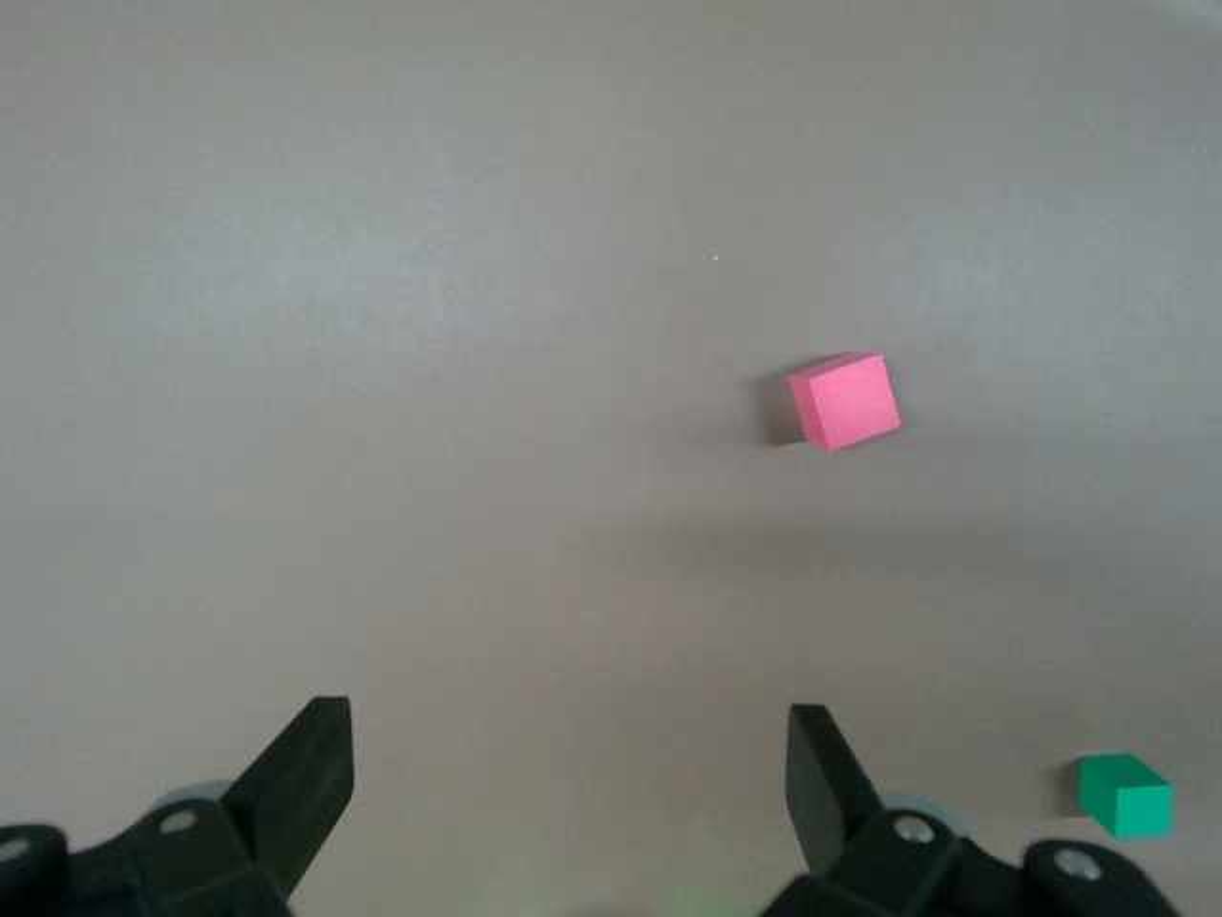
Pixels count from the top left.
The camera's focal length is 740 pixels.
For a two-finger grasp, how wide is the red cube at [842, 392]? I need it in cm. 7.2 centimeters
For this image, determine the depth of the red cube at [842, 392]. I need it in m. 0.566 meters
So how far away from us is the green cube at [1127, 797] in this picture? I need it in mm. 644 millimeters
